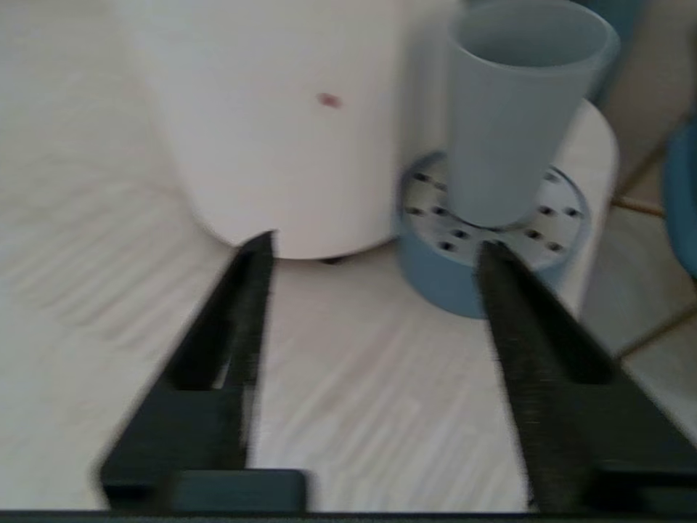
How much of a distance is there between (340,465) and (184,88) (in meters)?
0.22

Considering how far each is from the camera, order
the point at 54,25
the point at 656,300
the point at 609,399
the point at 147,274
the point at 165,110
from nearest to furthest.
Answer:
the point at 609,399
the point at 165,110
the point at 147,274
the point at 54,25
the point at 656,300

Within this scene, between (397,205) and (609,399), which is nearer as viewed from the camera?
(609,399)

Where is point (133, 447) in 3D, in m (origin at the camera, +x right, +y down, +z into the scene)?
(-0.034, 0.030, 0.073)

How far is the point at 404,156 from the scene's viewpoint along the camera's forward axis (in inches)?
12.11

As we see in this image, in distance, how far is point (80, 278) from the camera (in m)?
0.35

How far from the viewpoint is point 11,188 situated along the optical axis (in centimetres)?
42.7

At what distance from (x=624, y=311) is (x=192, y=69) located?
1404mm

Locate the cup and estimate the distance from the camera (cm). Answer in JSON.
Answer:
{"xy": [516, 109], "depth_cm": 22.8}

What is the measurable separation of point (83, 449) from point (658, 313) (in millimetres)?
1461

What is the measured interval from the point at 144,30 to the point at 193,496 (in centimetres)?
24.8

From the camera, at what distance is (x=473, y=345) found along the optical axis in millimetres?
298

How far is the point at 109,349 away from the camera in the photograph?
30.6cm

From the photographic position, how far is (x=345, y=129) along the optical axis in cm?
25.7

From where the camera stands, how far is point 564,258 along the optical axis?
0.29 meters

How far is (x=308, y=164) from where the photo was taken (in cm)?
26.9

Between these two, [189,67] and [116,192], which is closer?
[189,67]

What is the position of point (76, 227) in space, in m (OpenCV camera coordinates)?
(-0.229, -0.028, 0.387)
